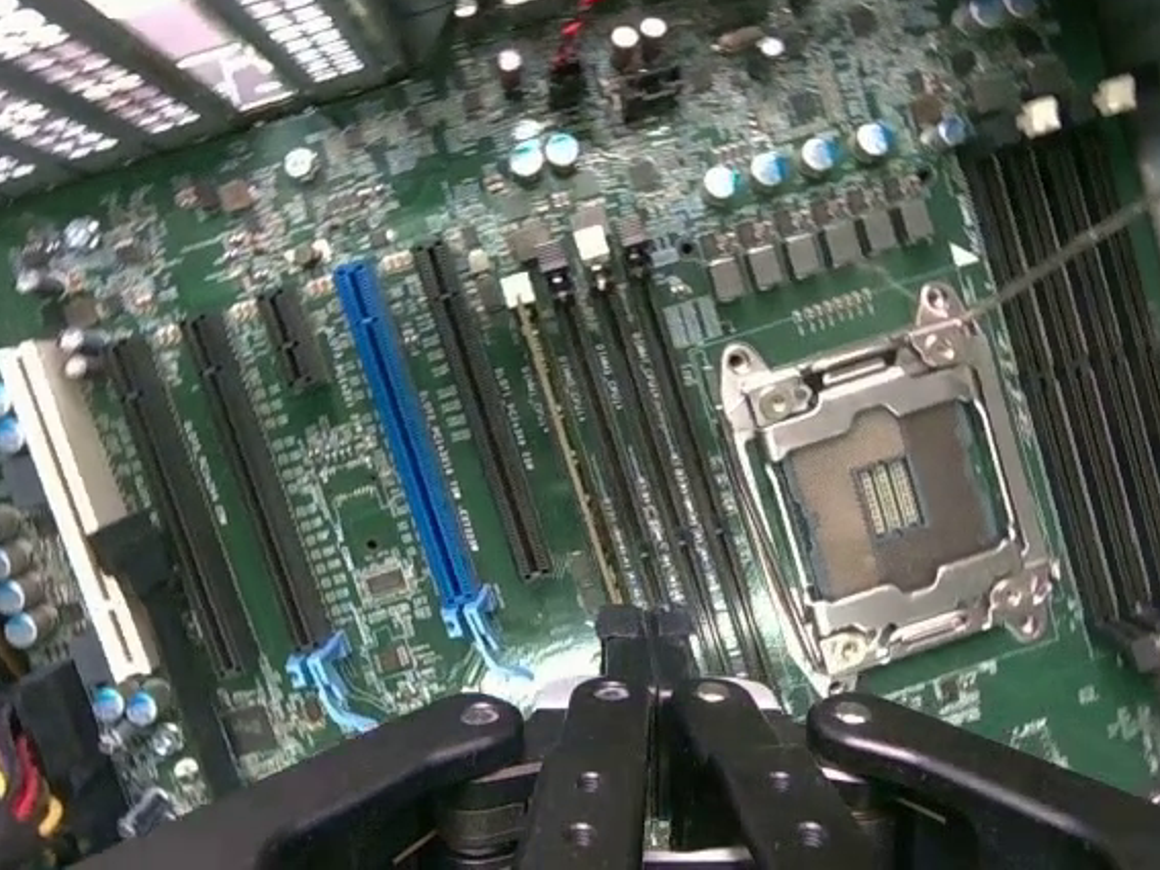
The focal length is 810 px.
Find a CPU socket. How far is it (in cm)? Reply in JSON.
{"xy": [893, 506], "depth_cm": 21.7}
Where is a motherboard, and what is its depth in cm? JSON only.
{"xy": [361, 389], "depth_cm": 21.1}
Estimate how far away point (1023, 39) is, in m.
0.214
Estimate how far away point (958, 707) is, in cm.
22.3
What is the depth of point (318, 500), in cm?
21.3
